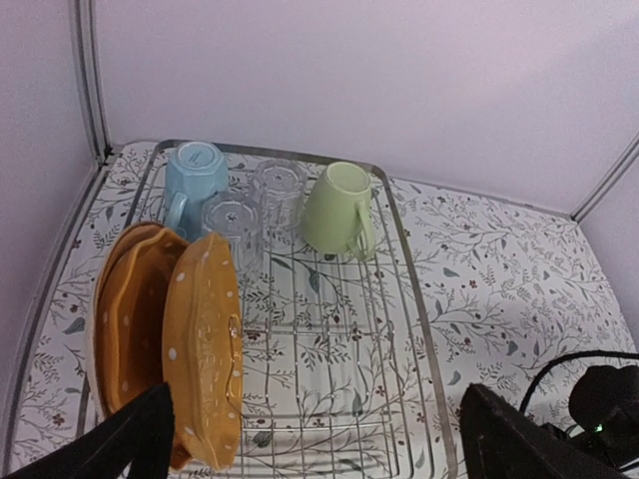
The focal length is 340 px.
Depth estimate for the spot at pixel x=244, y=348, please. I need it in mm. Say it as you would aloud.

three hundred seventy-one millimetres

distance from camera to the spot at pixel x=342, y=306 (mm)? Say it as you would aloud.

four hundred thirty-seven millimetres

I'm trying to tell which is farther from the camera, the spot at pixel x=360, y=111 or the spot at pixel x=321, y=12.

the spot at pixel x=360, y=111

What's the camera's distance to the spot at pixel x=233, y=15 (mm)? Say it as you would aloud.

four hundred five millimetres

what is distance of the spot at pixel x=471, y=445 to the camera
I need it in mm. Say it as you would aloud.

eighty-two millimetres

